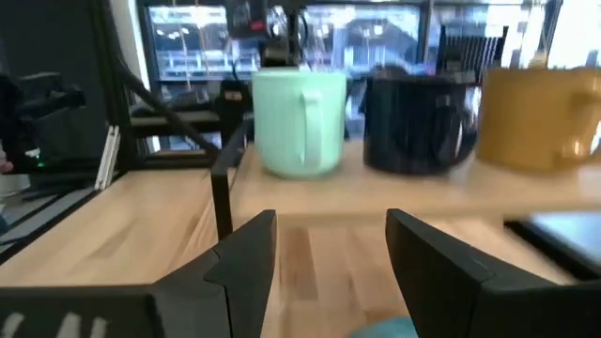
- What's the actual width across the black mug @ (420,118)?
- 9.4 cm
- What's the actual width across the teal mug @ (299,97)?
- 7.9 cm
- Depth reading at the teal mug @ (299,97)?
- 23.7 cm
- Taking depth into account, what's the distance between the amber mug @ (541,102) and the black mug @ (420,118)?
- 11.1 cm
